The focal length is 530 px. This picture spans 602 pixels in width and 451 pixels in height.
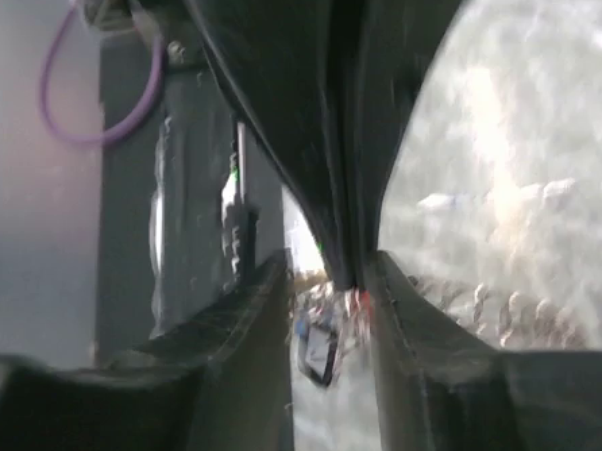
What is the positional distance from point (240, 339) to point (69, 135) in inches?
17.71

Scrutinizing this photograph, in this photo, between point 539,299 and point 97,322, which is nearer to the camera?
point 539,299

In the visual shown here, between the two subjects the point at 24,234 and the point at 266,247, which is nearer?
the point at 266,247

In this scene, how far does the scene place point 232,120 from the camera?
446mm

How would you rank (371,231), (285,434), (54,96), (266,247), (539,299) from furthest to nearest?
1. (54,96)
2. (266,247)
3. (285,434)
4. (539,299)
5. (371,231)

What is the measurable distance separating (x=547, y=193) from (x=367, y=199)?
280 mm

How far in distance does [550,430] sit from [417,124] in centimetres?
39.1

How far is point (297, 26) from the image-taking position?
0.287ft

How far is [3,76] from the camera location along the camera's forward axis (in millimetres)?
521

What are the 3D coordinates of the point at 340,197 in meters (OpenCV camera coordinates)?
(0.010, -0.007, 0.132)

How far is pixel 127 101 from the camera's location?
1.553ft

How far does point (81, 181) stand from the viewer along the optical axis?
46.7cm

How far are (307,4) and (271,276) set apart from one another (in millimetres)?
61

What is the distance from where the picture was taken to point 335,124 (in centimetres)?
11.3

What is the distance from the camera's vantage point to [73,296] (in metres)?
0.442

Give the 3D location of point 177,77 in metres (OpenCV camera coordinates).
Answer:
(-0.107, -0.129, 0.467)

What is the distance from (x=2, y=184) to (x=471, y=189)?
0.404 meters

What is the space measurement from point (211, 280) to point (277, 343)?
0.302 meters

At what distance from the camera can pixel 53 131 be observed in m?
0.488

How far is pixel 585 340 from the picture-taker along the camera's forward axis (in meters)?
0.338

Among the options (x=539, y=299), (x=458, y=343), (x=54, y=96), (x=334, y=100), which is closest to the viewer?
(x=458, y=343)

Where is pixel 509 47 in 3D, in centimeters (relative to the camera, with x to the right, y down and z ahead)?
(16.4, -14.0, 39.8)

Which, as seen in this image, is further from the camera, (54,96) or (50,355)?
(54,96)
